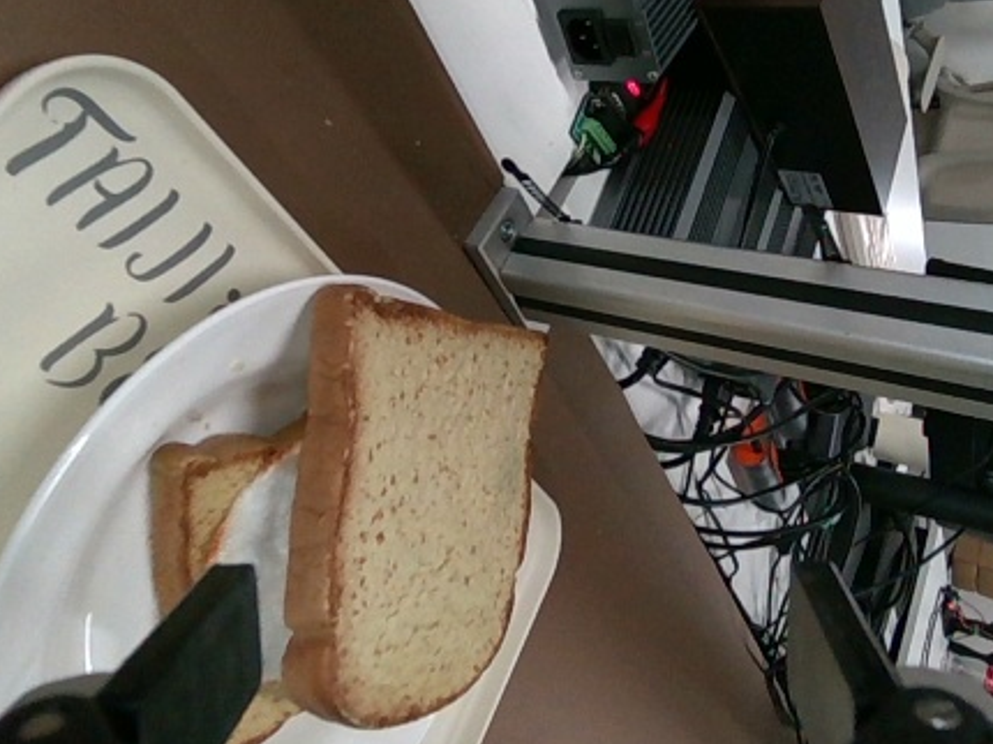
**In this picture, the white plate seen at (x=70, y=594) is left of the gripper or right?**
left

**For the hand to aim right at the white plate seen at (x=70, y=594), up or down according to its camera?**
down

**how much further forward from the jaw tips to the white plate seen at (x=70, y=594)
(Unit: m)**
0.102

